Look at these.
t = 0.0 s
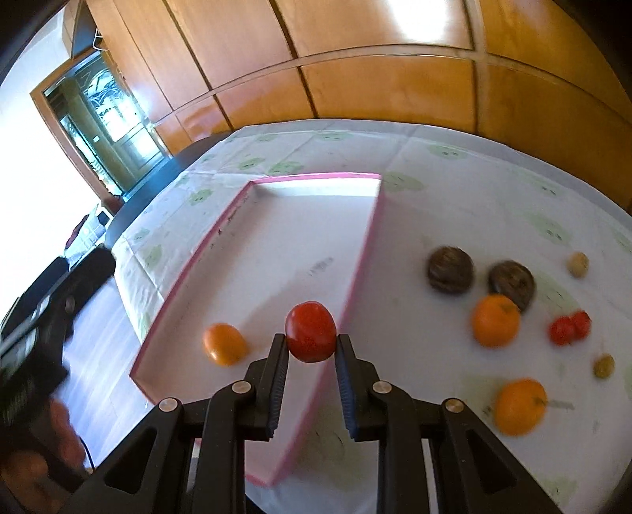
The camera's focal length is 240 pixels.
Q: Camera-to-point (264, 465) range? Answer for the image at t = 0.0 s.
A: around 13.9 cm
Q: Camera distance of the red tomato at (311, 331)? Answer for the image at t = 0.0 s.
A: around 11.3 cm
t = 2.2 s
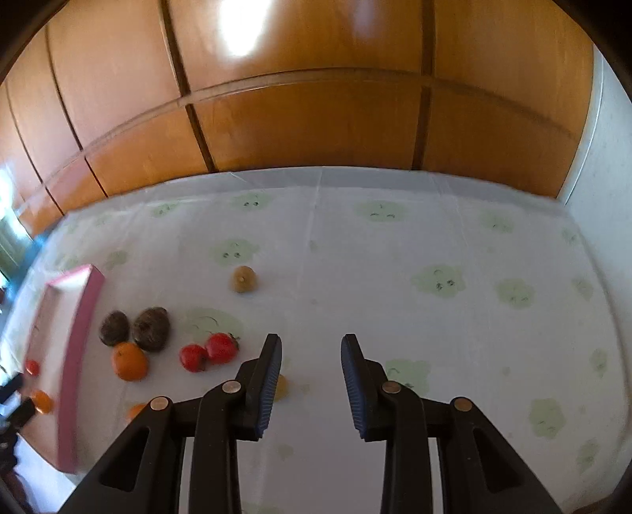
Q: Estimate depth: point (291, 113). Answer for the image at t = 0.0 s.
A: around 53.5 cm
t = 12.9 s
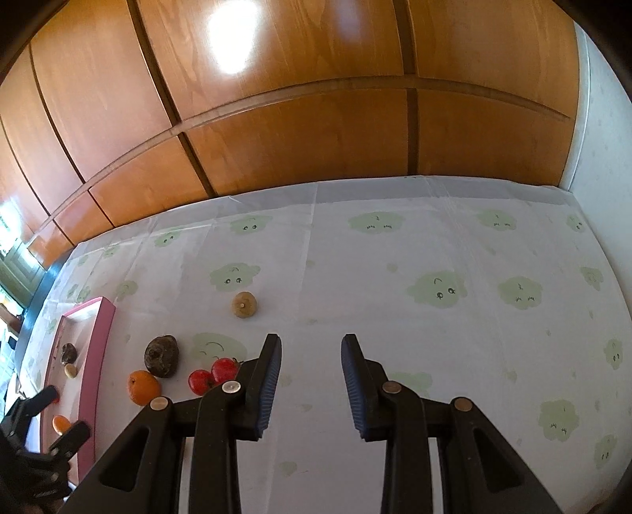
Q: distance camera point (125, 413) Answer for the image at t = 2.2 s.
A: around 16.4 cm
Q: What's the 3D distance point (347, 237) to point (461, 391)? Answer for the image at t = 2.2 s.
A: around 20.3 cm
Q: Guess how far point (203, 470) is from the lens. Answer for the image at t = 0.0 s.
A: around 4.1 cm
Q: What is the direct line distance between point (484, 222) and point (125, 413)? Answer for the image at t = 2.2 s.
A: around 50.1 cm
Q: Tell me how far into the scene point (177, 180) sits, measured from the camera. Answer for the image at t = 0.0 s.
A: around 55.7 cm
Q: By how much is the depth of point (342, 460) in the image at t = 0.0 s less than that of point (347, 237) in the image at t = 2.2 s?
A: 14.2 cm
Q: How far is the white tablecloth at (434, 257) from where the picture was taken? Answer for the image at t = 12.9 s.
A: around 24.8 cm
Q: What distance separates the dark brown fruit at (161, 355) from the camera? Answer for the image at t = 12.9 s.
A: around 20.9 cm
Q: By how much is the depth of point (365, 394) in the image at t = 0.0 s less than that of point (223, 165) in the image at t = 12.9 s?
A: 31.5 cm
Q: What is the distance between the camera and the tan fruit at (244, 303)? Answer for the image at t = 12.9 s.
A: around 23.8 cm
